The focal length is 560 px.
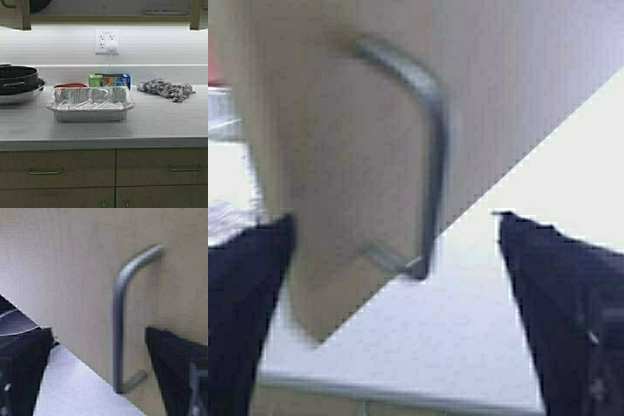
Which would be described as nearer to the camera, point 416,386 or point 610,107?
point 416,386

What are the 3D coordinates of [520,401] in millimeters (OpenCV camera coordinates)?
(105, 195, 563)

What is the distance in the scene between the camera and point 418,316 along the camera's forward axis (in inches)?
24.12

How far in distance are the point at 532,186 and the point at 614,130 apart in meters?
0.185

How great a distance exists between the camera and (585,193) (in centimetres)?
74.4

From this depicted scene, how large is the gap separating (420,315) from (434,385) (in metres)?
0.079

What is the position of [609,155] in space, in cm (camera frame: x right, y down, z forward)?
(27.6, -7.5, 79.2)

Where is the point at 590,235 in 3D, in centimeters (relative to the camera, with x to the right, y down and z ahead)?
(21.8, 3.4, 69.6)

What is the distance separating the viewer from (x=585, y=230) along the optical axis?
704 mm

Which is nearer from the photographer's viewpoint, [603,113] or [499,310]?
[499,310]

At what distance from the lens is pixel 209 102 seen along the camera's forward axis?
2.449ft

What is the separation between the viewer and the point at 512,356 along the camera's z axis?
592mm

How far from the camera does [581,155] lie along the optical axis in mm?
788

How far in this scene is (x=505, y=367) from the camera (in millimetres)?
584

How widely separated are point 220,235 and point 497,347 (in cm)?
34.6

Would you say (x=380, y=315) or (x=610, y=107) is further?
(x=610, y=107)

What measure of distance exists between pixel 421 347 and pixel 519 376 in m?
0.105

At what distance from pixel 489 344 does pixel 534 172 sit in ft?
0.874

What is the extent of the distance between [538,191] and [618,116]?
0.712ft

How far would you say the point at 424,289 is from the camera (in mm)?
631

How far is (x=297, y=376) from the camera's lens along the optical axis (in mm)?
563
